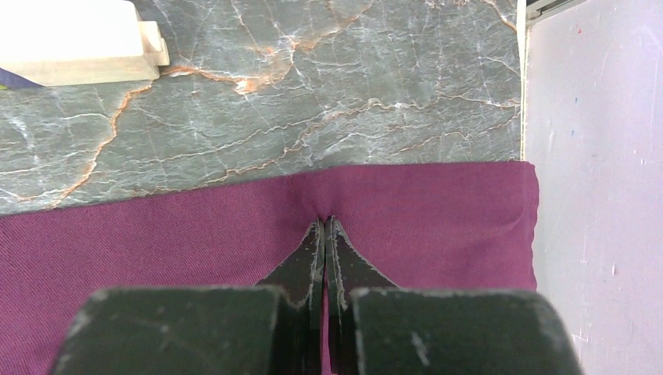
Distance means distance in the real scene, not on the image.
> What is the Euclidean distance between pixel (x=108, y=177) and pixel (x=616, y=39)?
Approx. 0.262 meters
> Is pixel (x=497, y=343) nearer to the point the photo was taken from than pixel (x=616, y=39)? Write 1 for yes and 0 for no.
1
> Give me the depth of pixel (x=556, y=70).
Approx. 0.220 meters
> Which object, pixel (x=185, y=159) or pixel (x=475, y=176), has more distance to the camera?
Pixel (x=475, y=176)
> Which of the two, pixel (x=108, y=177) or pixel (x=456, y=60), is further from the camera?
Pixel (x=456, y=60)
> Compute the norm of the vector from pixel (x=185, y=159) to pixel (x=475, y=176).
Approx. 0.140 meters
